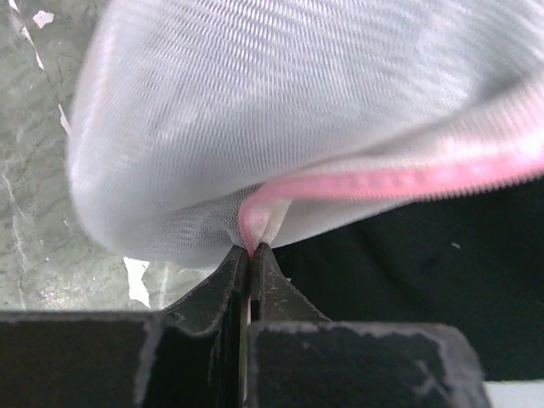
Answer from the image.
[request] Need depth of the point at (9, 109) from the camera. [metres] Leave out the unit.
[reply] 0.160
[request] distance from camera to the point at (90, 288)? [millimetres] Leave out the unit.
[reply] 189
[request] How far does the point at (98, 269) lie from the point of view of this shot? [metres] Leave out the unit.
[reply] 0.190
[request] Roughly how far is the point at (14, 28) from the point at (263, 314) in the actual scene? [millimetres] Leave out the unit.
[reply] 169
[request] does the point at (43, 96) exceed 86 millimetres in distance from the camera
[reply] yes
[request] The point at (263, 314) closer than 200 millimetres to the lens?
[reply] yes
